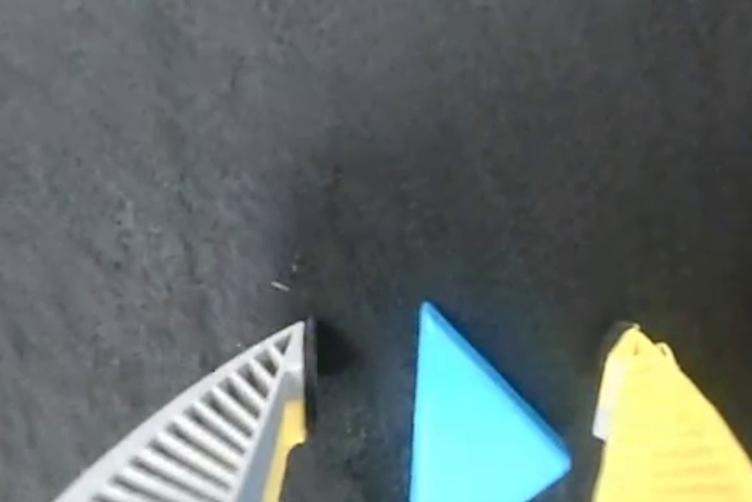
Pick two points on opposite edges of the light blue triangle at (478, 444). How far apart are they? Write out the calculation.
Actual span ~ 2.3 cm
Edges: (412, 441), (566, 449)
Span in the image = sqrt((566 - 412)**2 + (449 - 441)**2) = 154 px
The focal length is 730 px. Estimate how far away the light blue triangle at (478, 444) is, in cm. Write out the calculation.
Distance = focal length * actual span / span in the image = 730 * 2.3 / 154 = 10.9 cm
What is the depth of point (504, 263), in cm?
10.7
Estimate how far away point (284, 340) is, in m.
0.110
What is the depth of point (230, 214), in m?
0.106
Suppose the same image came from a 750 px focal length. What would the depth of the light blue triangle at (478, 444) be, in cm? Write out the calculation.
Distance = focal length * actual span / span in the image = 750 * 2.3 / 154 = 11.2 cm
